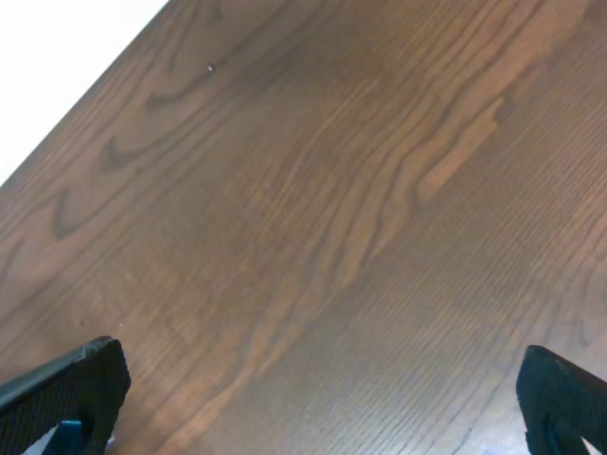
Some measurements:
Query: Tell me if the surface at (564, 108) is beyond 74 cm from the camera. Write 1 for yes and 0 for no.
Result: 0
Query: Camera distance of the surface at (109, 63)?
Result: 46.1 cm
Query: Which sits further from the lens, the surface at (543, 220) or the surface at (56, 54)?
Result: the surface at (56, 54)
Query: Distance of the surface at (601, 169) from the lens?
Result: 34.6 cm
